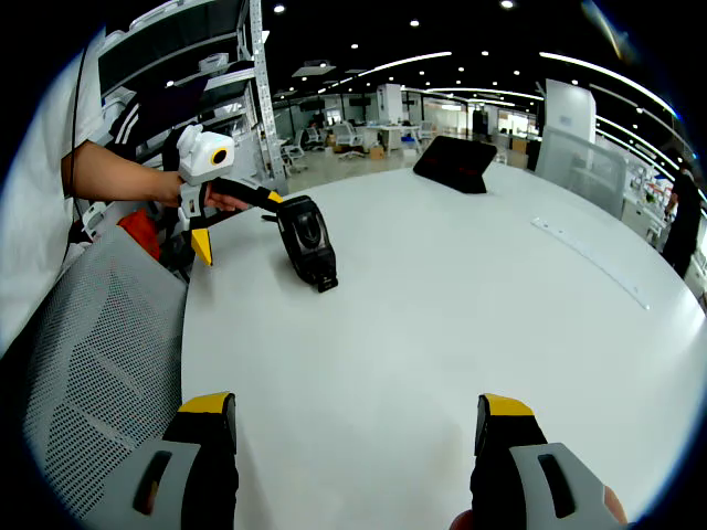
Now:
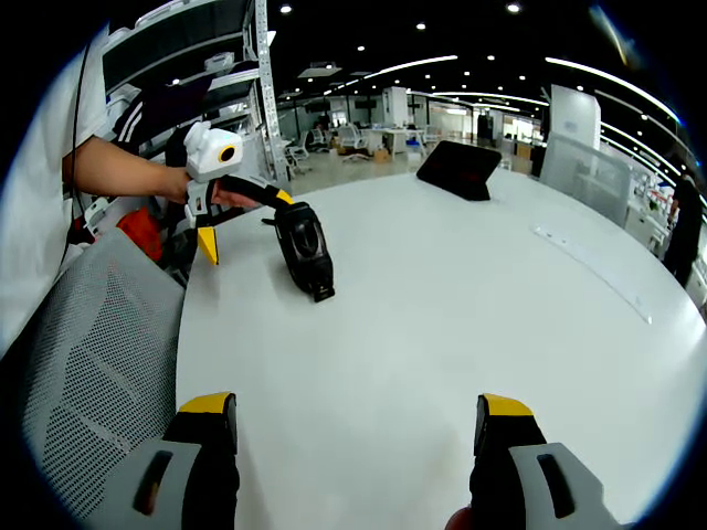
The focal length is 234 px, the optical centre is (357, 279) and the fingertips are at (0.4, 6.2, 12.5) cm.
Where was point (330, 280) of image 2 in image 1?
[333, 271]
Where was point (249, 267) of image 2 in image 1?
[249, 263]
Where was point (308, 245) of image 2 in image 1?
[311, 236]
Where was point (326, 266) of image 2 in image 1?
[329, 257]
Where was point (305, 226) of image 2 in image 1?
[308, 218]
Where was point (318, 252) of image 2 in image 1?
[321, 243]
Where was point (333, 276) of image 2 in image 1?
[336, 267]
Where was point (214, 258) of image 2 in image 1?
[209, 260]
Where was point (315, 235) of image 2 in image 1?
[318, 227]
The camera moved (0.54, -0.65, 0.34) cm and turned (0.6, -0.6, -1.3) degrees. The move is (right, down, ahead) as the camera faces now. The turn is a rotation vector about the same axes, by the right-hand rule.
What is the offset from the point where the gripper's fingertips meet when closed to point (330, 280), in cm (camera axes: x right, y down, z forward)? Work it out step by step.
Same point in image 1: (333, 271)
Lens distortion: small
With the camera's turn undone = (333, 271) rotated by (-0.6, 0.6, 1.3) degrees = (336, 273)
Parallax in y = 273 - 280 = -7 px, too small to triangulate
Depth by eye ~ 25.1 cm
Right of the camera = (x - centre x) * depth / focal length = (330 - 357) * 25.1 / 234 = -2.9 cm
Down from the camera = (y - centre y) * depth / focal length = (280 - 279) * 25.1 / 234 = 0.1 cm
Offset = (right, down, depth) - fingertips = (-2.9, 0.1, 25.1) - (0.4, 6.2, 12.5) = (-3.3, -6.1, 12.6) cm
Between the fingers? no
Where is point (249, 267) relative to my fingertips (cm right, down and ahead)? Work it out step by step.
Same point in image 1: (249, 263)
Lens distortion: small
With the camera's turn undone = (249, 263) rotated by (-0.6, 0.6, 1.3) degrees = (252, 263)
Parallax in y = 263 - 267 = -4 px, too small to triangulate
Depth by eye ~ 31.2 cm
Right of the camera ~ -15.7 cm
Down from the camera ~ -1.7 cm
Offset = (right, down, depth) - fingertips = (-15.7, -1.7, 31.2) - (0.4, 6.2, 12.5) = (-16.1, -7.9, 18.7) cm
Between the fingers? no
